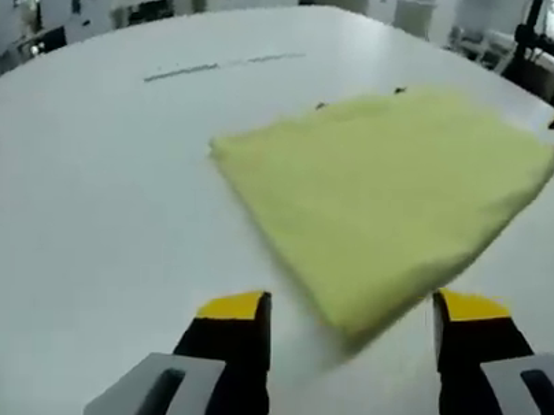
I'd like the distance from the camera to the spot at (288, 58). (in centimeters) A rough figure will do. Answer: 46 centimeters.
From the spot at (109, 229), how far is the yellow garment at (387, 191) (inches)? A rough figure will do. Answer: Approximately 9 inches.
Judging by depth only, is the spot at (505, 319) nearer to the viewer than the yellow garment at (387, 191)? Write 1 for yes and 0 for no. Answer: 1
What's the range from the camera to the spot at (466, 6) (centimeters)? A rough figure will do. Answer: 292 centimeters or so.
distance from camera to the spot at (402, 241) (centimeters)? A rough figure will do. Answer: It's 19 centimeters away.
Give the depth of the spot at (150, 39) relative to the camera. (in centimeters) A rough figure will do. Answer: About 60 centimeters from the camera.
